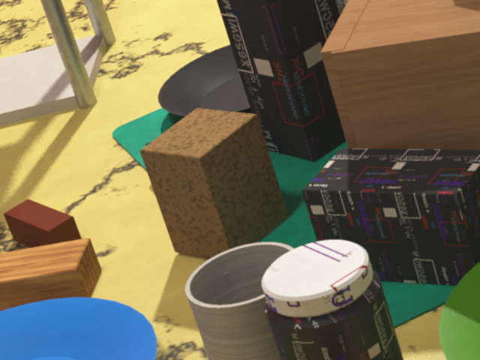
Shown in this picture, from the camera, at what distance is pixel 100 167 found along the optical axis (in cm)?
163.3

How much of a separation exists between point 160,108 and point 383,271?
0.467m

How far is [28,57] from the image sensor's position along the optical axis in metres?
1.908

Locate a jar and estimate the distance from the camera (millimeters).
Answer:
[328,305], 1070 millimeters

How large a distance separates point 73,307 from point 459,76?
341 mm

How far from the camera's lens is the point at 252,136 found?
1396mm

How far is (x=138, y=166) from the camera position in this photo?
1611 mm

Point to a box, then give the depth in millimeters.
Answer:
(214,182), 1370 millimeters

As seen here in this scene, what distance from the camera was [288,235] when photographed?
1.411 metres

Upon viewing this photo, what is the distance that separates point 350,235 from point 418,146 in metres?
0.087

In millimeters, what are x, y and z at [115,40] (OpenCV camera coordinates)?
(-133, -148, 1909)

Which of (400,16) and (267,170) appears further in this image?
(267,170)

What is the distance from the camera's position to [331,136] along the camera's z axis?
4.984 feet

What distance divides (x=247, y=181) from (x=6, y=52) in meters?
0.653

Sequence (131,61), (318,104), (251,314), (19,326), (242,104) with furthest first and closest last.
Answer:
1. (131,61)
2. (242,104)
3. (318,104)
4. (19,326)
5. (251,314)

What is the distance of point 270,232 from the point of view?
142.4cm

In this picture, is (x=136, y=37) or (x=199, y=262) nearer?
(x=199, y=262)

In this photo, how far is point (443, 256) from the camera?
126.3 centimetres

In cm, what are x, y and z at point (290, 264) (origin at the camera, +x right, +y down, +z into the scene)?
(3.1, 5.2, 110.9)
